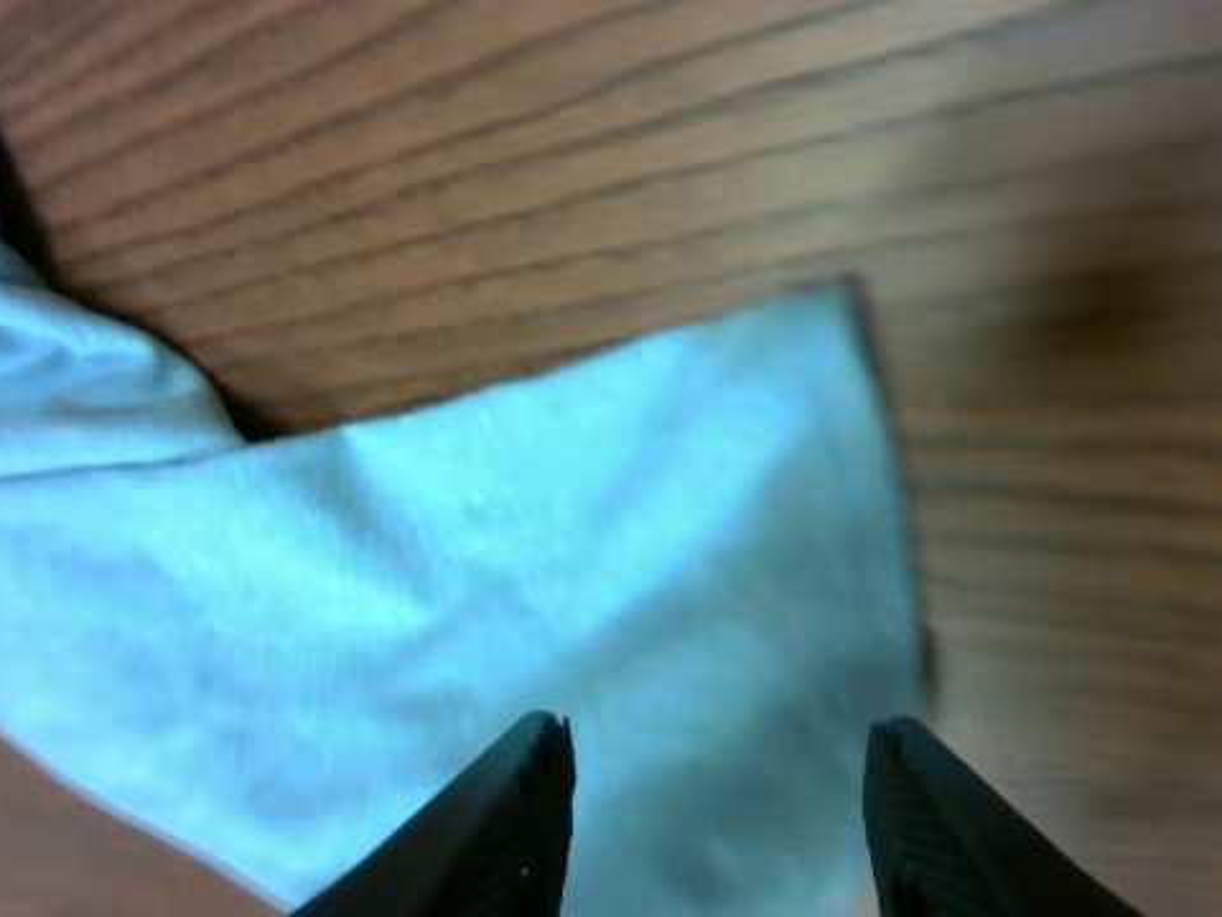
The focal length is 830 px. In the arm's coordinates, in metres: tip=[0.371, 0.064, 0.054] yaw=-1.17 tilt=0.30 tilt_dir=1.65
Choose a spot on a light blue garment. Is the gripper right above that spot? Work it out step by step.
Light blue garment: pixel (250, 625)
Where the gripper would land: (812, 539)
Gap right in the picture: about -0.129 m
Gap up in the picture: about -0.036 m
Picture right, in the arm's axes = (cos(yaw), sin(yaw)) = (cos(-1.17), sin(-1.17)) = (0.390, -0.921)
Picture up, in the arm's axes = (-sin(yaw), cos(yaw)) = (0.921, 0.390)
Move = gap right * picture right + gap up * picture up = -0.129 * (0.390, -0.921) + (-0.036) * (0.921, 0.390) = (-0.083, 0.105) m
Goal = tip + move = (0.371, 0.064) + (-0.083, 0.105) = (0.288, 0.169) m
Length of the move = sqrt((-0.083)^2 + 0.105^2) = 0.134 m
Lined up (within 0.02 m)? 0.134 >= 0.02, so no
